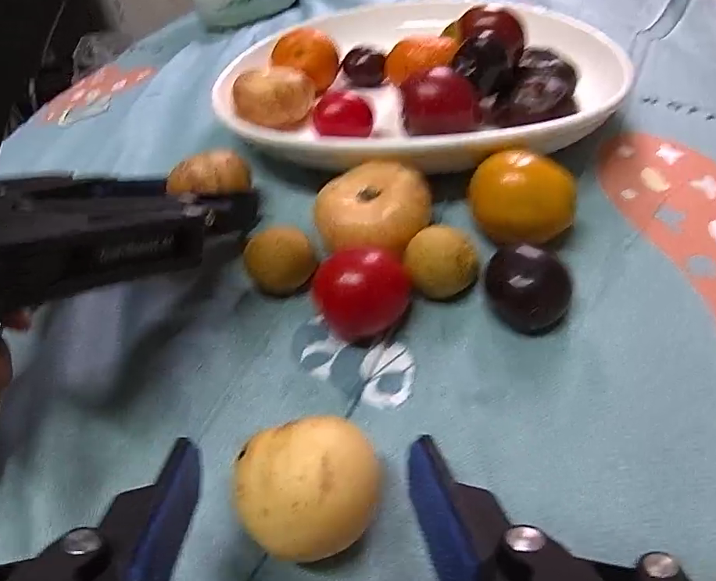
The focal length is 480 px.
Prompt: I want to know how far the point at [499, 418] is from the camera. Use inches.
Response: 5.5 inches

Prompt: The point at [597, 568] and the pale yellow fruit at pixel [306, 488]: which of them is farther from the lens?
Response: The pale yellow fruit at pixel [306, 488]

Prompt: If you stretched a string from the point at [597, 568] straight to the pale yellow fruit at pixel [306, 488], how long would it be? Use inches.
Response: 2.5 inches

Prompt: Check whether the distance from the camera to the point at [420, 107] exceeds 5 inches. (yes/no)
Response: Yes

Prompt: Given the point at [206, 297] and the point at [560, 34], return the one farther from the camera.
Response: The point at [560, 34]

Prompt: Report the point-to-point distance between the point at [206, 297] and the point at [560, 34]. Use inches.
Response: 11.7 inches

